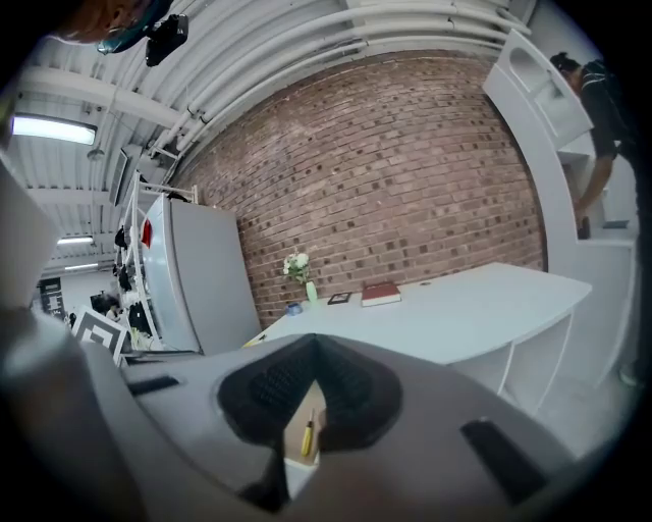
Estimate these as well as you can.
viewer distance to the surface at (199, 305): 65.9 cm
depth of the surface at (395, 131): 71.0 cm
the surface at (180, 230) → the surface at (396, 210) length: 115.7 cm
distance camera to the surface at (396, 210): 77.3 cm
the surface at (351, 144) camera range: 80.0 cm
